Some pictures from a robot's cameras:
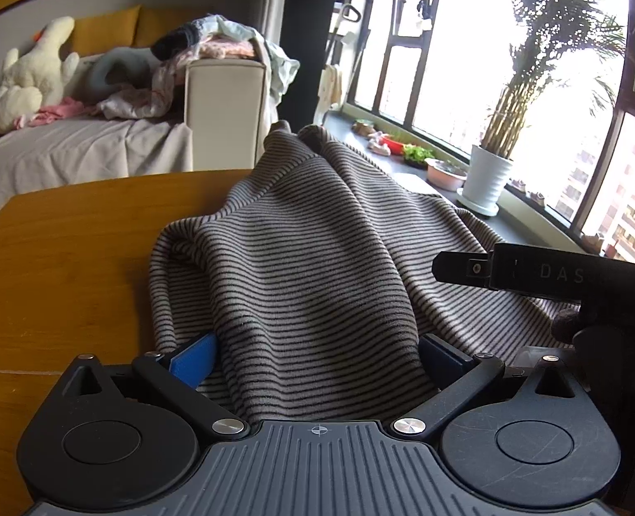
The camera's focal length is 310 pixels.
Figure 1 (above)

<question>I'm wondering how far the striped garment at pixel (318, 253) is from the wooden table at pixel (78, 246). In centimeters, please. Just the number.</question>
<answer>20</answer>
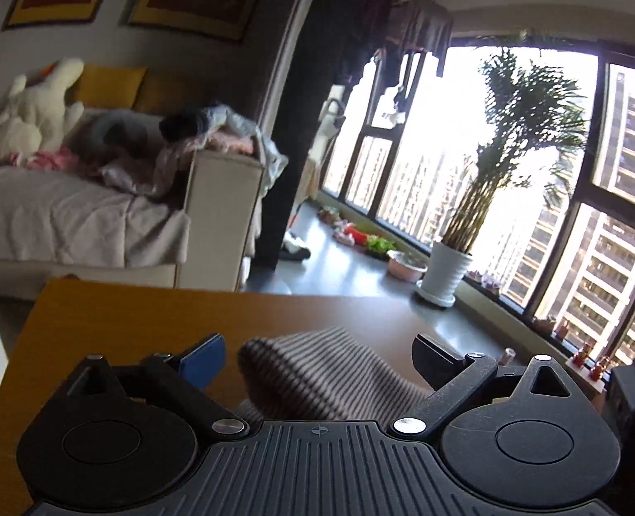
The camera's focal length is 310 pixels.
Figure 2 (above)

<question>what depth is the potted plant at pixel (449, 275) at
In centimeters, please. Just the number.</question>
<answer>190</answer>
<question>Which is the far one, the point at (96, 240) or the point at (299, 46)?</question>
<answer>point at (299, 46)</answer>
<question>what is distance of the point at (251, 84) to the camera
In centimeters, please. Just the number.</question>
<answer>126</answer>
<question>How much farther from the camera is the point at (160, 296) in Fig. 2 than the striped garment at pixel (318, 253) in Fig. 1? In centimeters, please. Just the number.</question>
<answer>16</answer>
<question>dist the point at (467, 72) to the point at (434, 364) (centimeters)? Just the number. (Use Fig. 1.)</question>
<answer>279</answer>
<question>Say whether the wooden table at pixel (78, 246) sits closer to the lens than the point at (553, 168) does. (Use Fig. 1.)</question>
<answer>yes</answer>
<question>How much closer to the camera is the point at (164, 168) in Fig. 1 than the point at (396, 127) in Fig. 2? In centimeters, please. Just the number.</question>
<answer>216</answer>
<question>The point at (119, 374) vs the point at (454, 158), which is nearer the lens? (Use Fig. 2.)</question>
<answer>point at (119, 374)</answer>
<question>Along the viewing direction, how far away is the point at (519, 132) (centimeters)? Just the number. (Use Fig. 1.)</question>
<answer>152</answer>
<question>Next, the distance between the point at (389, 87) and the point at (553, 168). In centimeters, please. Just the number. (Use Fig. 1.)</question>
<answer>221</answer>
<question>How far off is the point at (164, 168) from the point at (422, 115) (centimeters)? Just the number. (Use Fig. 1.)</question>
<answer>265</answer>
